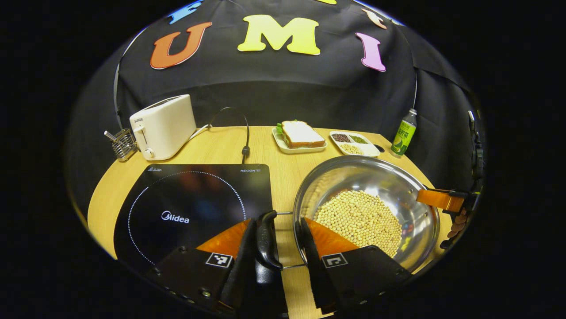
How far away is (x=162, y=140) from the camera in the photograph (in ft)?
0.827

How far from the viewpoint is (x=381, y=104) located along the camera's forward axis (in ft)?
1.647

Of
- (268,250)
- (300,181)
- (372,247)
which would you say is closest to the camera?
(372,247)

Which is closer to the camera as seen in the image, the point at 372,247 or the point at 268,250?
the point at 372,247

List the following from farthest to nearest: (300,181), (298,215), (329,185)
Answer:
(300,181) → (329,185) → (298,215)

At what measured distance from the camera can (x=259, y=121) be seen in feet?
1.887

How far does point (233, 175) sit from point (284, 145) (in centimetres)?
19.0

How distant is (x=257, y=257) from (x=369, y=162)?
26.1 cm

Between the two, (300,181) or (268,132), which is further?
(268,132)

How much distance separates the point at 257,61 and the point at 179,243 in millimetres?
655

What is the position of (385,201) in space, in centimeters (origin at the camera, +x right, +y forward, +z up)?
(21.5, 22.4, -9.4)

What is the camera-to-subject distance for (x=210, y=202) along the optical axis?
17.4cm

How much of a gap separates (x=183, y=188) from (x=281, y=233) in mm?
169

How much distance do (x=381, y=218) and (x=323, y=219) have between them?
11.9 centimetres

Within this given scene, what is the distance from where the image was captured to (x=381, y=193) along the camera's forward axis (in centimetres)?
23.6

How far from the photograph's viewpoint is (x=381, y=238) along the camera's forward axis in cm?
15.9

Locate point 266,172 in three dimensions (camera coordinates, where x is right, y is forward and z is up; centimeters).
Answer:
(-2.6, 24.4, -2.1)

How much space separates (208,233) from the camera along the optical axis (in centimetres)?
13.3

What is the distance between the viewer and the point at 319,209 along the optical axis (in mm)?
213

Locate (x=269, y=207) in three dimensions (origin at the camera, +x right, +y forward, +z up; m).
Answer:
(-0.017, 0.183, -0.071)

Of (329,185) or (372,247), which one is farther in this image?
(329,185)

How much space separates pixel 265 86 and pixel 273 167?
406 mm

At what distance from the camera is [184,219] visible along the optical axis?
140 mm
